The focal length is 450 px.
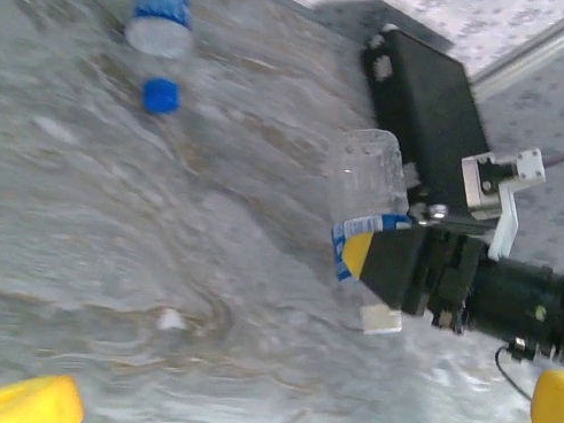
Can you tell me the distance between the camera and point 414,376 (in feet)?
1.700

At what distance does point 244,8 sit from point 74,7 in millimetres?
215

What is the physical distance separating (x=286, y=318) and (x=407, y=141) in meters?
0.303

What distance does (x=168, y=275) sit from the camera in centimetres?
38.2

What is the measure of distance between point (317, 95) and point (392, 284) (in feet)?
1.182

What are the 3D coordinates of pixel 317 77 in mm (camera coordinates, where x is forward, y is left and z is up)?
(609, -48, 179)

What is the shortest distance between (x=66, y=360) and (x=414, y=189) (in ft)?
1.442

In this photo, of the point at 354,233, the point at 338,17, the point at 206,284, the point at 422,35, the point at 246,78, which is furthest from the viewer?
the point at 422,35

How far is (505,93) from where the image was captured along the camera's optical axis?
0.860 meters

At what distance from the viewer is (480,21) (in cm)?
73.9

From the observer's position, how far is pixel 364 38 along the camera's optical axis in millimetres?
719

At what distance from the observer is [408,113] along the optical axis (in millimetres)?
606

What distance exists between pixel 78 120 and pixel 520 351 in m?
0.380

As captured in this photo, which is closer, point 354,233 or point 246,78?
point 354,233

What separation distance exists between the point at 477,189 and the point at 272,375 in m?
0.240

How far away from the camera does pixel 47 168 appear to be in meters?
0.354

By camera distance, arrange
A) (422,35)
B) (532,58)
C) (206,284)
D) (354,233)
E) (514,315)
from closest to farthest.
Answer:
1. (514,315)
2. (354,233)
3. (206,284)
4. (422,35)
5. (532,58)

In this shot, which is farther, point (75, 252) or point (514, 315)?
point (75, 252)

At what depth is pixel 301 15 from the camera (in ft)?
2.108

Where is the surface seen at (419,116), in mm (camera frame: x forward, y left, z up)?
(605, -186, 127)

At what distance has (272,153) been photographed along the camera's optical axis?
50.7 cm

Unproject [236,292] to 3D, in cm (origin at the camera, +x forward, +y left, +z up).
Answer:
(41.5, 4.2, -7.5)
